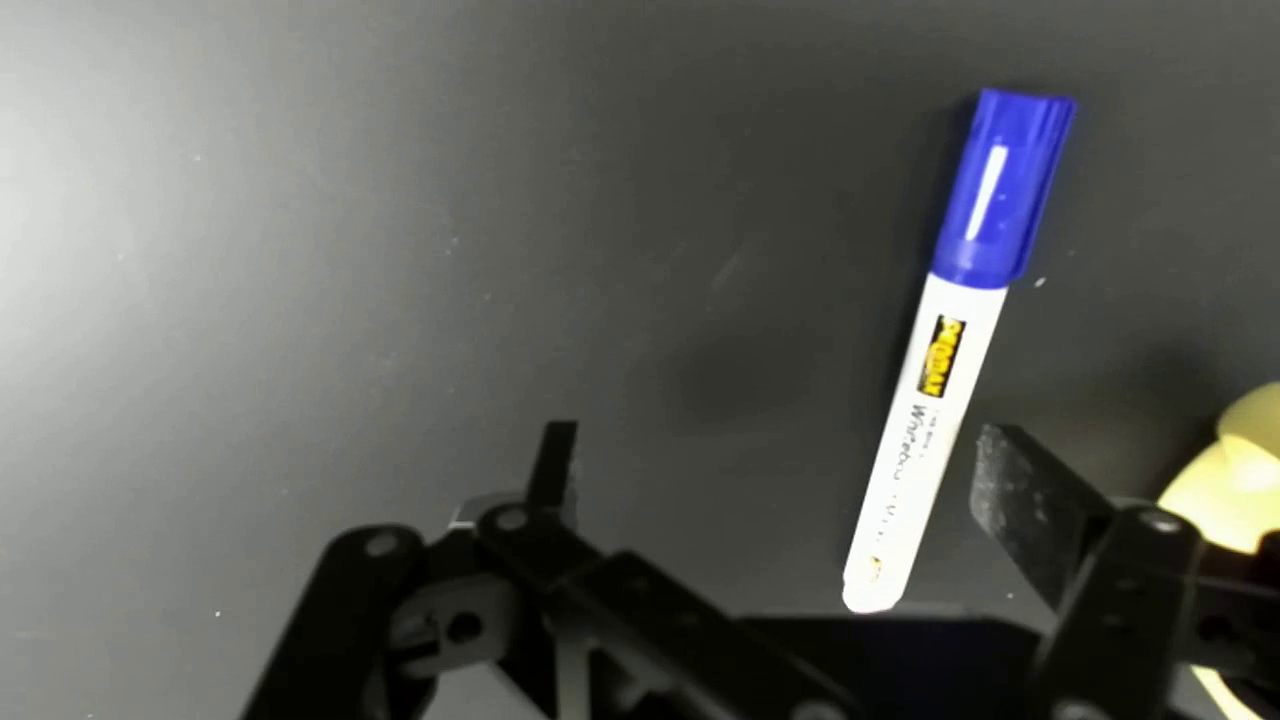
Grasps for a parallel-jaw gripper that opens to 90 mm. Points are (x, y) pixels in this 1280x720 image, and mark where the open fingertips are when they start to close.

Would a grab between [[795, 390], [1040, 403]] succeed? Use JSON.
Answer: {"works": true}

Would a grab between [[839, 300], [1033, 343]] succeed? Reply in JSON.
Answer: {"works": true}

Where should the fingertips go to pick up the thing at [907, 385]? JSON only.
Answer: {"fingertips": [[847, 373], [1000, 388]]}

